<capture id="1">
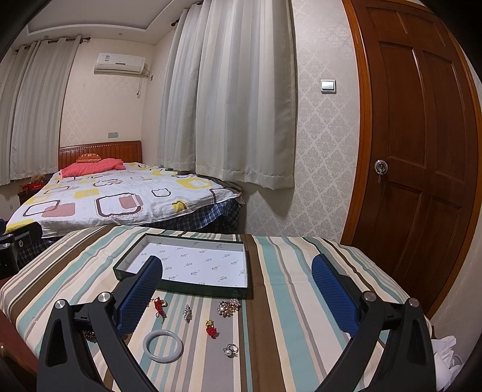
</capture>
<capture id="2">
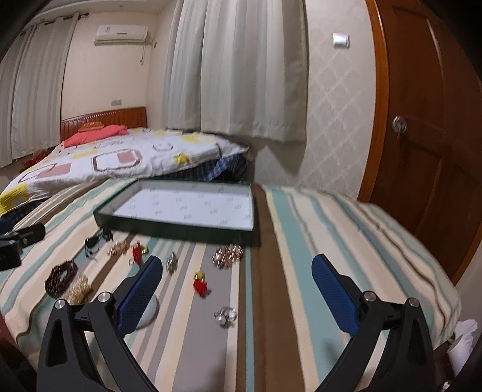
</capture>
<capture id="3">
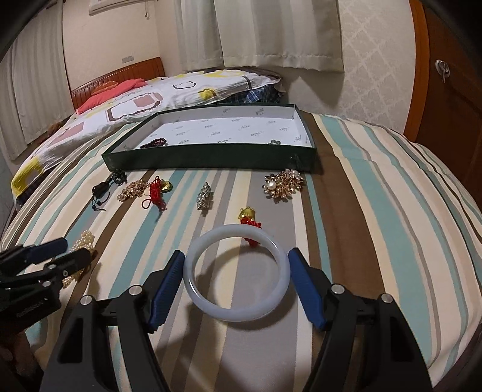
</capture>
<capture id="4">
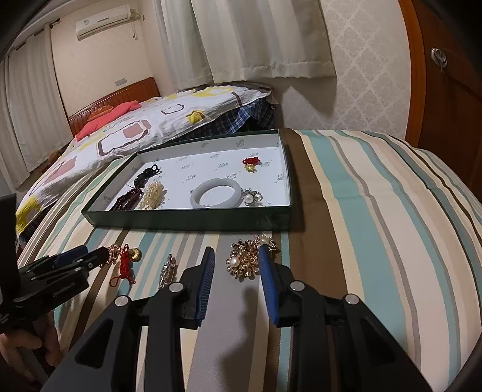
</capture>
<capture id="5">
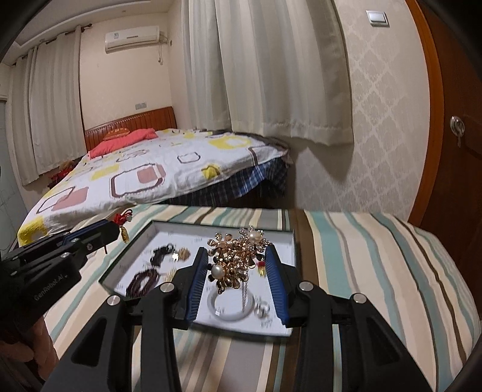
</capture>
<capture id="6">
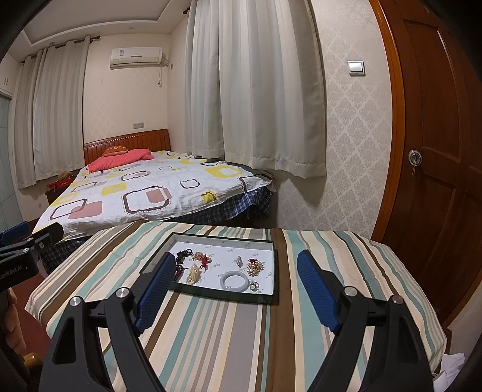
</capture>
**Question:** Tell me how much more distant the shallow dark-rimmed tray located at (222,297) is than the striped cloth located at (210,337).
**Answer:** 8.5 centimeters.

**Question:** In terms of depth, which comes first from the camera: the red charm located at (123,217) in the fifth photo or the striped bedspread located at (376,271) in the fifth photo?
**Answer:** The red charm.

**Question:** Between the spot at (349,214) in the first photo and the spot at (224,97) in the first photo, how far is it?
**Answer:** 104.1 centimeters.

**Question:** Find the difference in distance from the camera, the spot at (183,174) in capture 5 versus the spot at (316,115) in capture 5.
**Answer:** 13.6 centimeters.

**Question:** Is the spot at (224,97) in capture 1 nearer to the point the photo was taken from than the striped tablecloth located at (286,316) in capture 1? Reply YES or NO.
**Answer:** NO.

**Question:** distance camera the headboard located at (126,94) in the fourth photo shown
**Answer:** 190.4 centimeters.

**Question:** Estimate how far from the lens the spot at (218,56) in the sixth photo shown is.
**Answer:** 115.7 centimeters.

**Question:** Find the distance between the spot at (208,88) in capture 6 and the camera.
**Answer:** 128.7 centimeters.

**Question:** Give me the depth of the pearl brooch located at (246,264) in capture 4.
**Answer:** 15.8 centimeters.

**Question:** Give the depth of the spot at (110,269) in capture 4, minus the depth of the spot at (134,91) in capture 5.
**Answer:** -180.5 centimeters.

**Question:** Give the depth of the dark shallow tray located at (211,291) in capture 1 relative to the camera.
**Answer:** 36.4 centimeters.

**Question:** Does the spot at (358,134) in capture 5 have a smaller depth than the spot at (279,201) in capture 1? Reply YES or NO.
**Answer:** YES.

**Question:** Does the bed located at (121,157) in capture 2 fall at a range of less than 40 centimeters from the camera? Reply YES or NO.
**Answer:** NO.

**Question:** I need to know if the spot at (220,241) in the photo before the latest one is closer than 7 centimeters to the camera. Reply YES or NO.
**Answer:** NO.

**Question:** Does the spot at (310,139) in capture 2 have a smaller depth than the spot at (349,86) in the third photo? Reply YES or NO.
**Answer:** NO.

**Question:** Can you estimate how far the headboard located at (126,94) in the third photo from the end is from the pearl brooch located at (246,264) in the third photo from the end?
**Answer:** 284.2 centimeters.

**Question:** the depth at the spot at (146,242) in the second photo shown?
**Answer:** 29.3 centimeters.

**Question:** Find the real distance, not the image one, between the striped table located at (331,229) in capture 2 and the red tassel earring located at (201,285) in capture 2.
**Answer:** 29.9 centimeters.

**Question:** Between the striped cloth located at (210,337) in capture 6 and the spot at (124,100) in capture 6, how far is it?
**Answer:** 304.1 centimeters.

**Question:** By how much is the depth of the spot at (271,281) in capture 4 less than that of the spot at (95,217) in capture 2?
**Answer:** 22.3 centimeters.

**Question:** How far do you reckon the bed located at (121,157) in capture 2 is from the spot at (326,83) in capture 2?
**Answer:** 107.9 centimeters.

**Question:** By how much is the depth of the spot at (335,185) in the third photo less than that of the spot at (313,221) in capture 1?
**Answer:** 76.7 centimeters.

